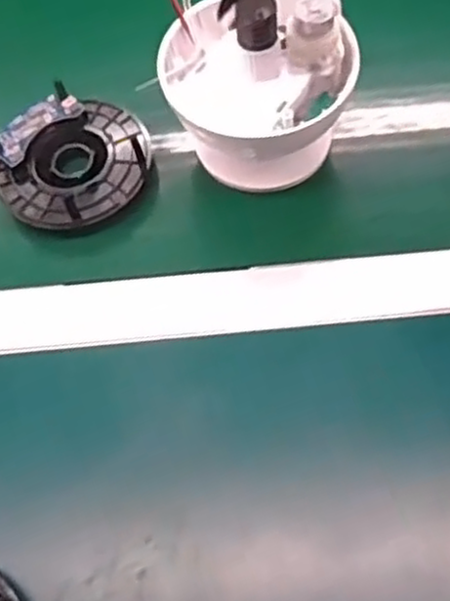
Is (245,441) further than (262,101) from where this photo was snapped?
Yes

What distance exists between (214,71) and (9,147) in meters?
0.148

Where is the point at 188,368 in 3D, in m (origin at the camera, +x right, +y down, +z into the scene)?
(-0.042, 0.078, 0.856)

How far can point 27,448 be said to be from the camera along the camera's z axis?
0.828 m

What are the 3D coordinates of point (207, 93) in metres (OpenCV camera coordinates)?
(-0.010, -0.122, 0.416)

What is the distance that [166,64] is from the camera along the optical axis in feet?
1.403

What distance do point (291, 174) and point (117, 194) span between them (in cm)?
11.3

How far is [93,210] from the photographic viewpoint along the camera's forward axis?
45.6 centimetres

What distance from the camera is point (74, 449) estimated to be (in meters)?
0.859

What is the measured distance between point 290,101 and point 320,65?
0.098 feet

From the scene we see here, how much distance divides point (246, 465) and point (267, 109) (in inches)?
19.49

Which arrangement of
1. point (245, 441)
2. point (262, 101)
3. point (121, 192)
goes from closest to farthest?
point (262, 101), point (121, 192), point (245, 441)

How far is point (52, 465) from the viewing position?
2.787ft

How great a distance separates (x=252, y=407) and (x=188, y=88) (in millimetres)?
455

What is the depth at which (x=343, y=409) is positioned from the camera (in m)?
0.750

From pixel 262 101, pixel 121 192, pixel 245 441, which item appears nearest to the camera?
pixel 262 101

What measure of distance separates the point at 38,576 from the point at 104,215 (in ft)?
1.848

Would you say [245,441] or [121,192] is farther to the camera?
[245,441]

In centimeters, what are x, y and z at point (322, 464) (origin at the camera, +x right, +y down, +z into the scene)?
(10.2, 16.8, 76.1)

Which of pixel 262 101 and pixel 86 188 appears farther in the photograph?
pixel 86 188

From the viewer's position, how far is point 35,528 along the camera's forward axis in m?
0.857

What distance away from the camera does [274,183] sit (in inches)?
18.49

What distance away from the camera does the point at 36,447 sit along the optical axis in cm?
83.2
